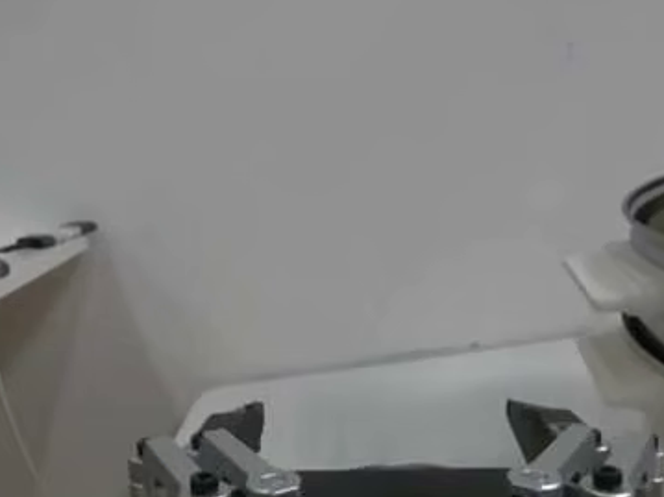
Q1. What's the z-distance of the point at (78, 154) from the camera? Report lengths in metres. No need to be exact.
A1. Around 0.70 m.

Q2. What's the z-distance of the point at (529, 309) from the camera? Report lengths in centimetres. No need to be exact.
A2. It's 70 cm away.

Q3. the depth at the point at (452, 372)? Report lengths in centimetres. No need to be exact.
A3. I'd estimate 67 cm.

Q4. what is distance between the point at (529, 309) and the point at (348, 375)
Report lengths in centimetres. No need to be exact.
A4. Roughly 23 cm in a straight line.

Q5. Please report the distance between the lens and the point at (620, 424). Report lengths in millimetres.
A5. It's about 523 mm away.

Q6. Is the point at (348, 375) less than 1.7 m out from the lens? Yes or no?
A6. Yes

